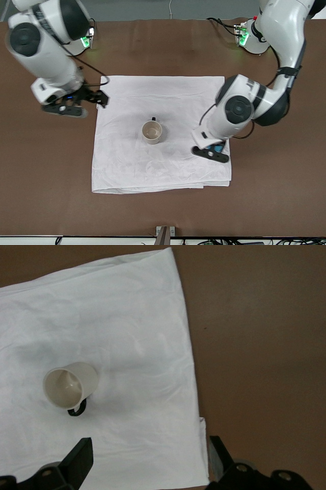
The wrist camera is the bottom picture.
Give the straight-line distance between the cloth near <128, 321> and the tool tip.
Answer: Distance is 366 mm.
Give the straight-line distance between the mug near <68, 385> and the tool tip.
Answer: Distance is 404 mm.
